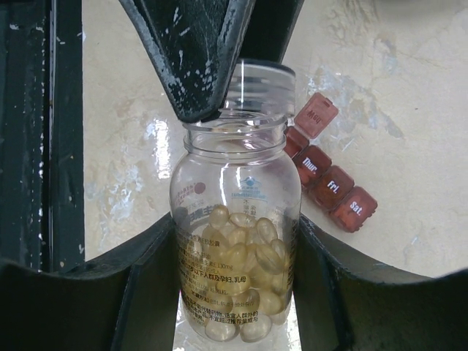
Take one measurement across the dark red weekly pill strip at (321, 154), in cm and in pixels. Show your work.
Real span ≈ 12.3 cm
Opposite edges: (302, 109), (354, 231)
Span in the image = √((354 − 302)² + (231 − 109)²) = 133 px
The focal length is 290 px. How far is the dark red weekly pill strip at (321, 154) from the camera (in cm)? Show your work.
Depth = focal length × real span ÷ span in the image = 290 × 12.3 ÷ 133 = 26.8 cm
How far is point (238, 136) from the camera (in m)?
0.09
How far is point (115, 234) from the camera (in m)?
0.28
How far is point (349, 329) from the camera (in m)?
0.07
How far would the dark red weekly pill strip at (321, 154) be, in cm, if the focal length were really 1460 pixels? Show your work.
Depth = focal length × real span ÷ span in the image = 1460 × 12.3 ÷ 133 = 135.0 cm
